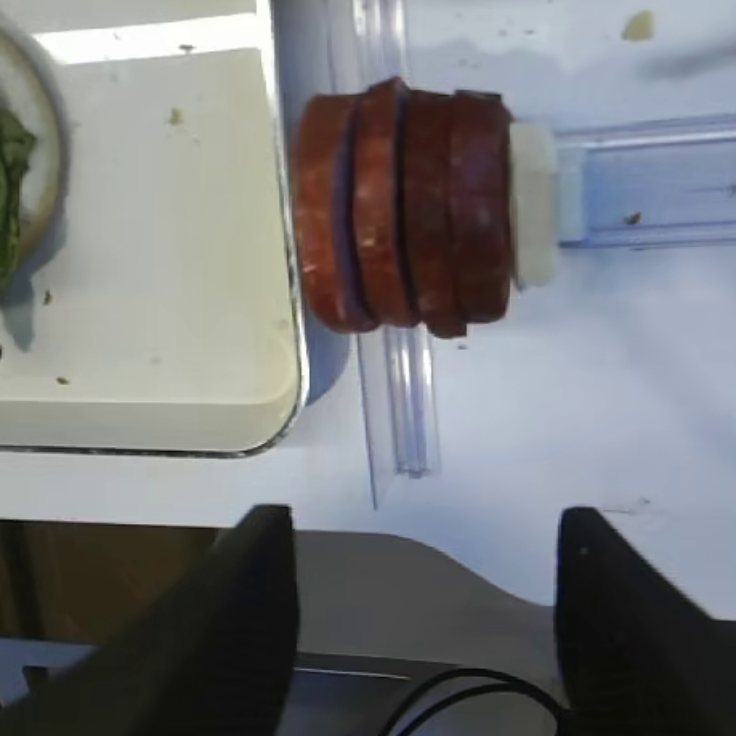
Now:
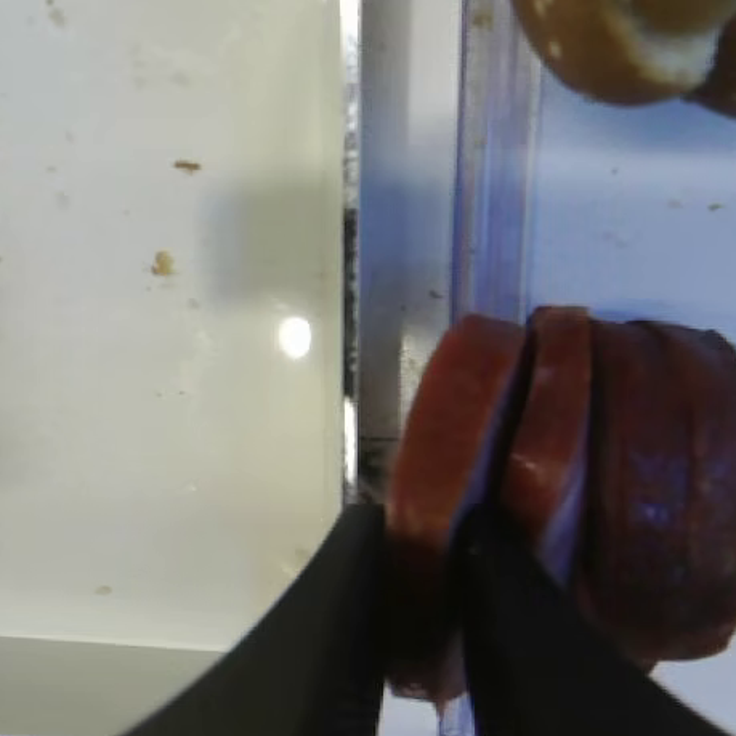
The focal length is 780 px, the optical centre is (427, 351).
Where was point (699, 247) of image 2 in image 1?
[524, 63]
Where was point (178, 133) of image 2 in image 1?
[179, 25]
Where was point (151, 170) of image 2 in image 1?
[164, 52]
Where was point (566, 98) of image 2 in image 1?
out of view
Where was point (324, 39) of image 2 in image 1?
out of view
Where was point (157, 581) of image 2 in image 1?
[190, 352]
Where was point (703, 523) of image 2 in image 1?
[457, 186]
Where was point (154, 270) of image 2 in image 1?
[171, 121]
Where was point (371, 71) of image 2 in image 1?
out of view
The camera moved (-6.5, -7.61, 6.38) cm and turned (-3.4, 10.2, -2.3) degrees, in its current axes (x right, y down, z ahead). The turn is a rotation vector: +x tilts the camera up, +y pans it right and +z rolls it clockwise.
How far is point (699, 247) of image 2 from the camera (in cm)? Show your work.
Match in image 1: (524, 63)
Lens distortion: small
Corrected for the turn = (524, 63) rotated by (3.4, -10.2, 2.3) degrees = (398, 13)
Disparity in x = 398 - 699 = -301 px
Pixels from centre = 398 - 427 = -29 px
Depth = (focal length * move right - pixels from centre * move ahead) / disparity = (780 * (-6.5) - (-29) * 6.38) / (-301) = (-5070 - (-185.02)) / (-301) = -4884.98 / (-301) = 16.2 cm
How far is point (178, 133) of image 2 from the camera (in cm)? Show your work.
Match in image 1: (179, 25)
Lens distortion: small
Corrected for the turn = (179, 25) rotated by (3.4, -10.2, 2.3) degrees = (21, -73)
Disparity in y = -73 - 133 = -206 px
Pixels from centre = -73 - 351 = -424 px
Depth = (focal length * move down - pixels from centre * move ahead) / disparity = (780 * (-7.61) - (-424) * 6.38) / (-206) = (-5935.8 - (-2705.12)) / (-206) = -3230.68 / (-206) = 15.7 cm
